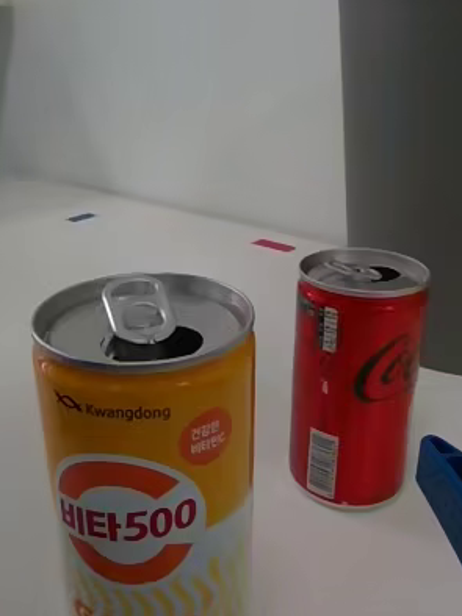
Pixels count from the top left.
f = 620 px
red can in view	yes
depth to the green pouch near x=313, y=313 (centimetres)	not in view
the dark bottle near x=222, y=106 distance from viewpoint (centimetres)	dark bottle not found
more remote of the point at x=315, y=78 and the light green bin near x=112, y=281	can't see any light green bin
